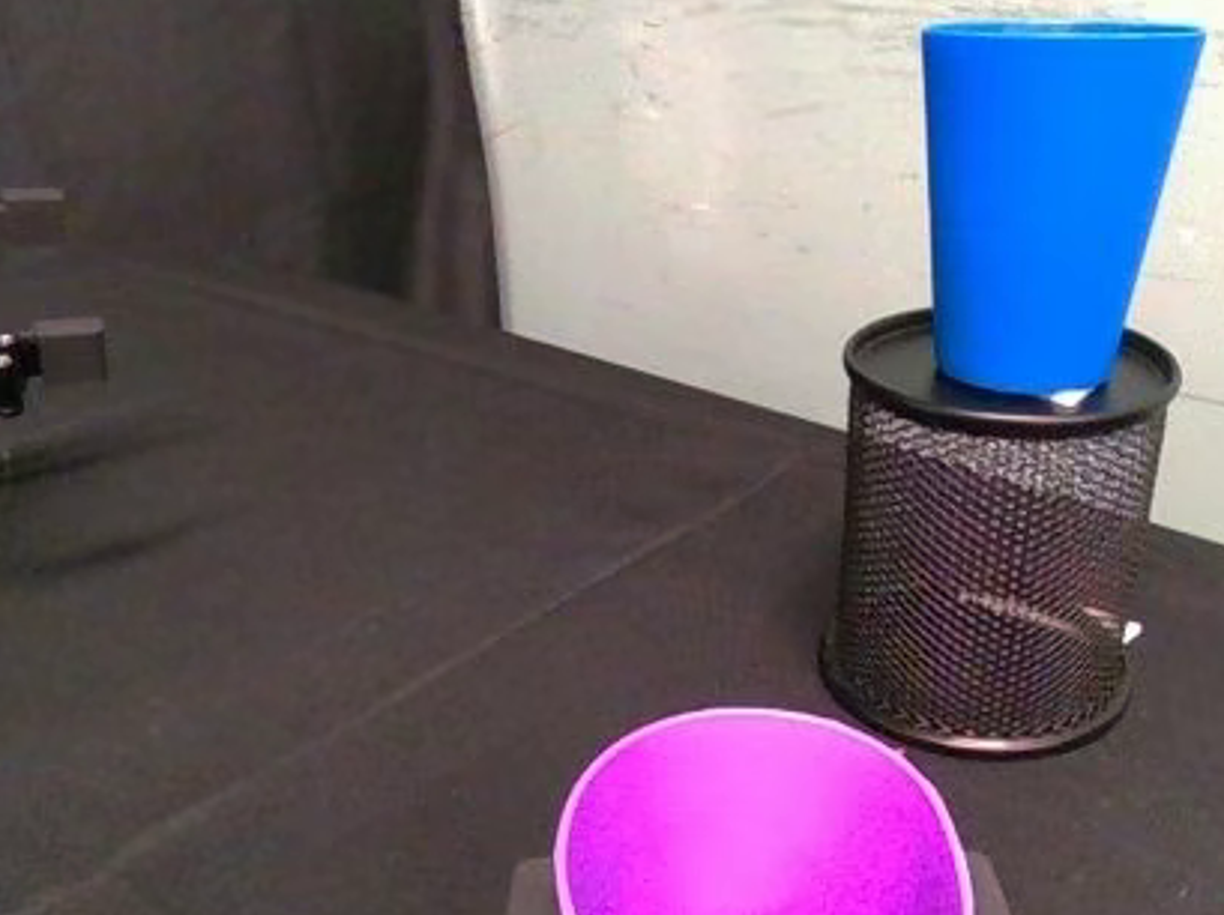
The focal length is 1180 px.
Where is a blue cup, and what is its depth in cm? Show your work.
Location: (1048, 115)
Endpoints: (932, 207), (1156, 207)
Size in the image = 1156 - 932 = 224 px
Actual size ≈ 5.0 cm
Distance from the camera = focal length · actual size / size in the image = 1180 · 5.0 / 224 = 26.3 cm
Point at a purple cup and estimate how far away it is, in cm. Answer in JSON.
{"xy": [764, 886], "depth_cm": 17.2}
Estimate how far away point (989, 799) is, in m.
0.299
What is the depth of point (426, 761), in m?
0.317
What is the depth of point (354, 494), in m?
0.468
